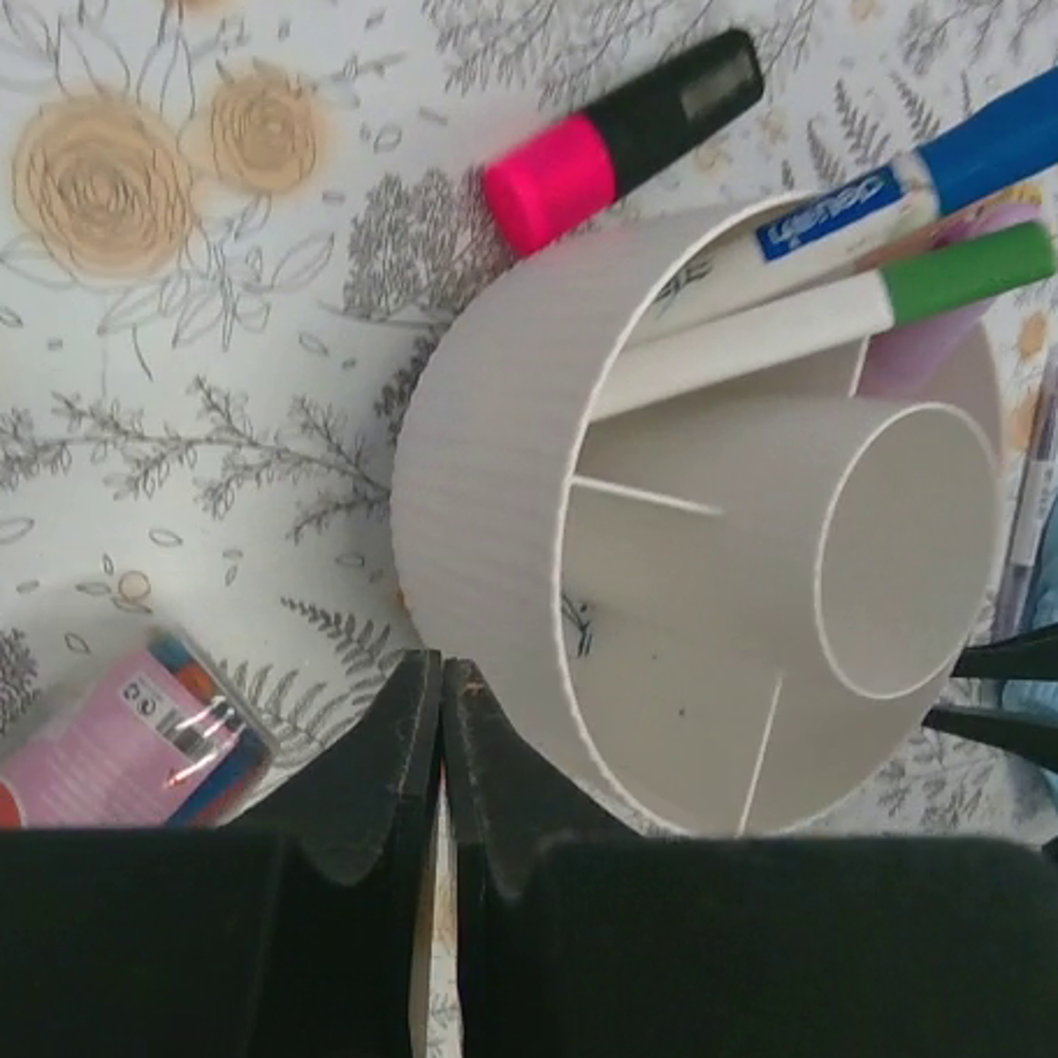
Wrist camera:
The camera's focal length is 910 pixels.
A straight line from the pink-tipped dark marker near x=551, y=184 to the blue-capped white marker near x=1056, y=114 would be 12 cm long.
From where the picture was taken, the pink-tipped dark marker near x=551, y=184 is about 24 cm away.
